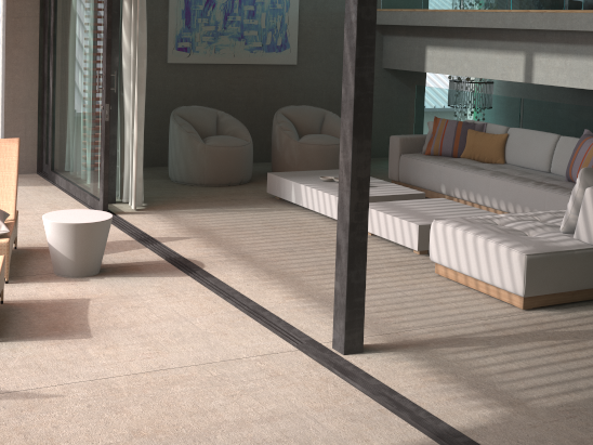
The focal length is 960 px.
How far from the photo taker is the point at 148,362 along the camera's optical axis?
508cm

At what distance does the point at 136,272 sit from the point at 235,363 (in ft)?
6.18

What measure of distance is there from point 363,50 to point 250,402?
1.83 metres

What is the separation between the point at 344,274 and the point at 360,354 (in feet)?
1.45

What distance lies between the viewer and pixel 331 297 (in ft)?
20.6

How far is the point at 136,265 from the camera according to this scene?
6.95 metres

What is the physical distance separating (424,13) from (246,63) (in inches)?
88.4

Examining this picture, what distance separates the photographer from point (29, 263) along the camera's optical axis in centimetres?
690

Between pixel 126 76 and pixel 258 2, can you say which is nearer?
pixel 126 76

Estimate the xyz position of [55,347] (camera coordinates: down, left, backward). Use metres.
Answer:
(0.66, 1.29, -5.25)

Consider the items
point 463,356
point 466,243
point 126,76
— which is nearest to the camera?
point 463,356

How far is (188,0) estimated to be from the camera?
36.2 feet

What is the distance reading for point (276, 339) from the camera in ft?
18.0

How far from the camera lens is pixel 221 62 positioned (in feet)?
37.4

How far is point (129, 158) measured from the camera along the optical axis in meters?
8.96

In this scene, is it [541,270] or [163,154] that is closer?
[541,270]

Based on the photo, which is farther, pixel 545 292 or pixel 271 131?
pixel 271 131

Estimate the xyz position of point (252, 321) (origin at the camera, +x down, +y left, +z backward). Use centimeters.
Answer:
(57, 26, -581)

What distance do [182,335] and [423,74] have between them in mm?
8158

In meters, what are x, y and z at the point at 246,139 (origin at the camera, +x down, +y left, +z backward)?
(-0.91, 0.55, -10.48)

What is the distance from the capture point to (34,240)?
24.8ft

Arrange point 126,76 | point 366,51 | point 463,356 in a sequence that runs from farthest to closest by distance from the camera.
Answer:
point 126,76
point 463,356
point 366,51

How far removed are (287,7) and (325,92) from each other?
4.05 feet
